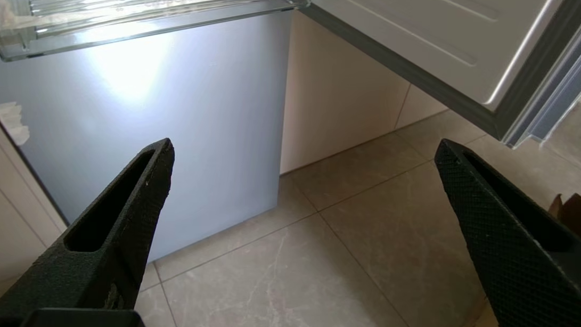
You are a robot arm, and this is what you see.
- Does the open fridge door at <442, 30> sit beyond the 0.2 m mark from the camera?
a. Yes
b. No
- a
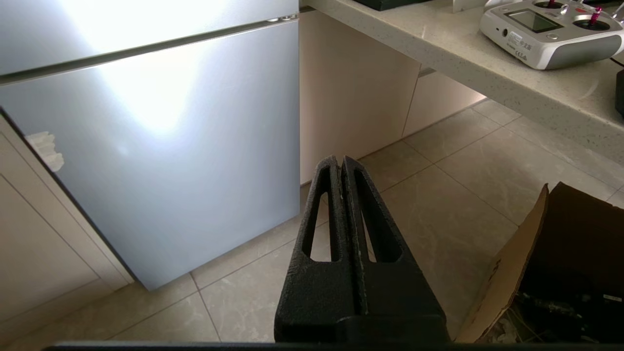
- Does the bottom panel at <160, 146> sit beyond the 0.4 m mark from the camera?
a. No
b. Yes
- b
